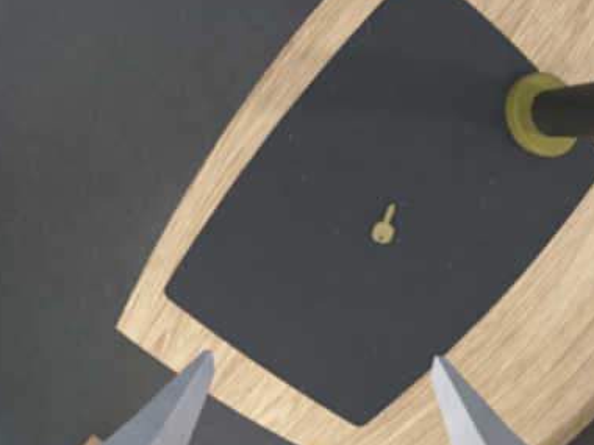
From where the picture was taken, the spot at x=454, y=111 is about 33.1 cm away.
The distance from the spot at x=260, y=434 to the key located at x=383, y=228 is 132.5 cm.
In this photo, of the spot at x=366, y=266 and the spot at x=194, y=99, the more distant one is the spot at x=194, y=99.
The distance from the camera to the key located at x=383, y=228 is 36.0 cm.
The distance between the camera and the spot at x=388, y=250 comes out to 36.8 cm.
